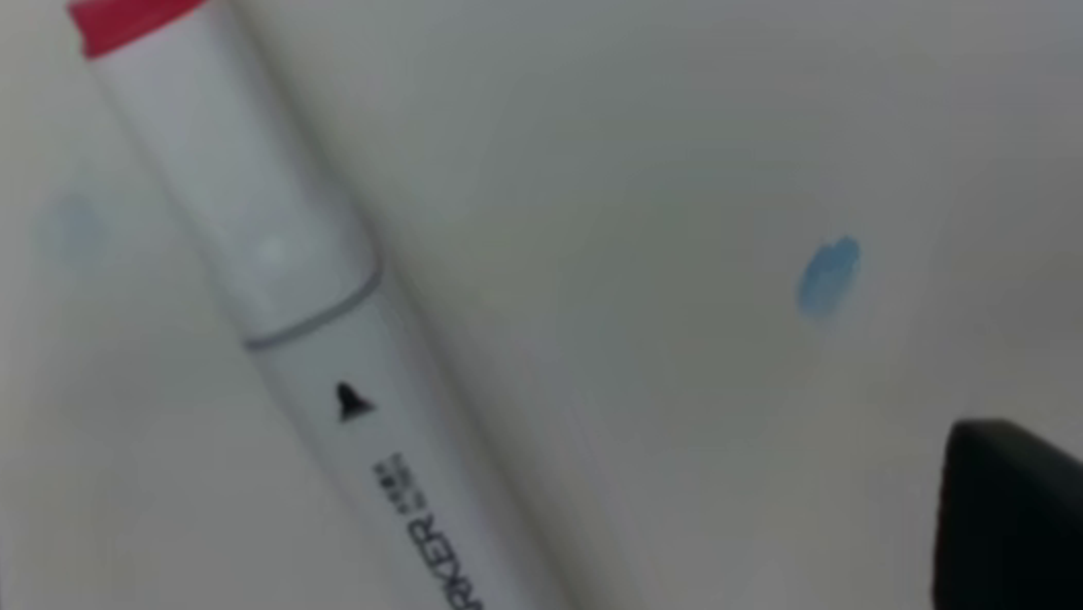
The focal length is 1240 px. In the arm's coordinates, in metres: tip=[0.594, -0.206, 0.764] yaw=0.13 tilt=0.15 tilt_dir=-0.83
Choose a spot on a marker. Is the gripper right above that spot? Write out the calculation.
Marker: pixel (334, 339)
Where the gripper would land: (435, 301)
Error right in the picture: about -0.012 m
Error up in the picture: about 0.002 m
Picture right, in the arm's axes = (cos(yaw), sin(yaw)) = (cos(0.13), sin(0.13)) = (0.992, 0.130)
Picture up, in the arm's axes = (-sin(yaw), cos(yaw)) = (-0.130, 0.992)
Move = error right * picture right + error up * picture up = -0.012 * (0.992, 0.130) + 0.002 * (-0.130, 0.992) = (-0.012, 0.000) m
New position = tip + move = (0.594, -0.206) + (-0.012, 0.000) = (0.582, -0.206) m
Distance to move = sqrt((-0.012)^2 + 0.000^2) = 0.012 m
Lined up (within 0.02 m)? 0.012 < 0.02, so yes
